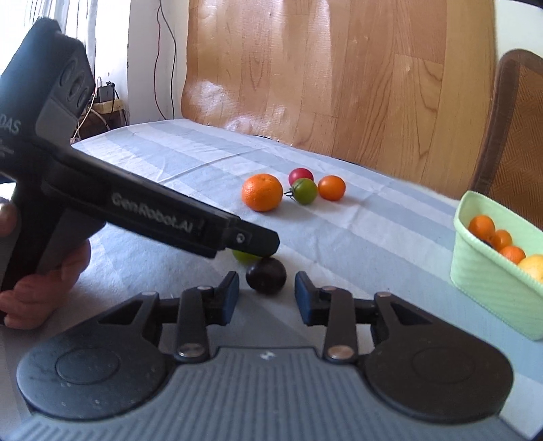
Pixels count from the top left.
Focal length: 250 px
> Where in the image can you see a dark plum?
<266, 275>
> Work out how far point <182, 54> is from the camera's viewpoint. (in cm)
63.7cm.
